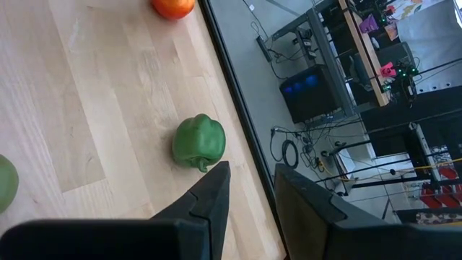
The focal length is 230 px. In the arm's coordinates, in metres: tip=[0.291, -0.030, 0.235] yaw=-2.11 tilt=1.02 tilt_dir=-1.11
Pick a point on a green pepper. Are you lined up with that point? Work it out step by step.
Green pepper: pixel (199, 139)
Where the gripper would land if lowered vertically: (102, 212)
Offset right in the image ≈ 0.092 m
Offset up in the image ≈ 0.103 m
Image right, in the arm's axes = (cos(yaw), sin(yaw)) = (cos(-2.11), sin(-2.11)) = (-0.513, -0.858)
Image up, in the arm's axes = (-sin(yaw), cos(yaw)) = (0.858, -0.513)
Move = offset right × image right + offset up × image up = 0.092 × (-0.513, -0.858) + 0.103 × (0.858, -0.513) = (0.041, -0.132) m
Target = tip + move = (0.291, -0.030) + (0.041, -0.132) = (0.332, -0.162) m
Length of the move = √(0.041² + (-0.132)²) = 0.138 m
Lined up (within 0.02 m)? 0.138 ≥ 0.02, so no
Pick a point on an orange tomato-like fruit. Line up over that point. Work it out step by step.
Orange tomato-like fruit: pixel (177, 11)
Where the gripper would land if lowered vertically: (102, 212)
Offset right in the image ≈ 0.035 m
Offset up in the image ≈ 0.343 m
Image right, in the arm's axes = (cos(yaw), sin(yaw)) = (cos(-2.11), sin(-2.11)) = (-0.513, -0.858)
Image up, in the arm's axes = (-sin(yaw), cos(yaw)) = (0.858, -0.513)
Move = offset right × image right + offset up × image up = 0.035 × (-0.513, -0.858) + 0.343 × (0.858, -0.513) = (0.276, -0.206) m
Target = tip + move = (0.291, -0.030) + (0.276, -0.206) = (0.567, -0.236) m
Length of the move = √(0.276² + (-0.206)²) = 0.344 m
Lined up already (within 0.02 m)? 0.344 ≥ 0.02, so no
